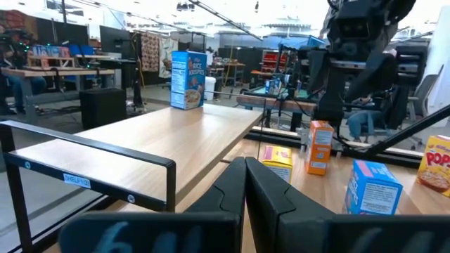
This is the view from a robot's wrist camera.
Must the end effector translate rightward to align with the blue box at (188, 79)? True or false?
False
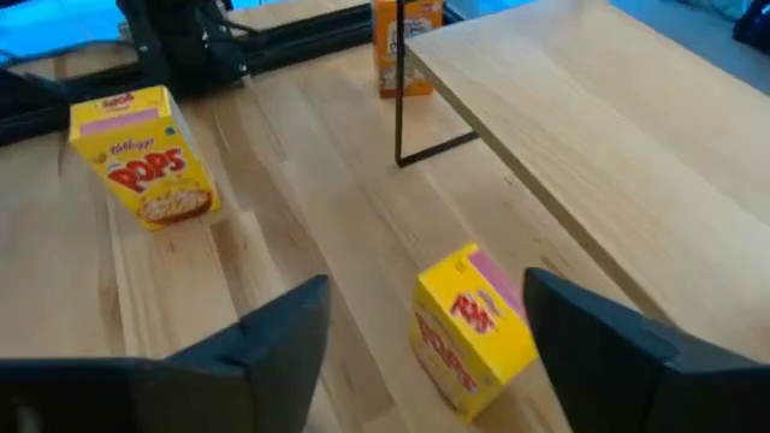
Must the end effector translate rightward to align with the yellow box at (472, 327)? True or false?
True
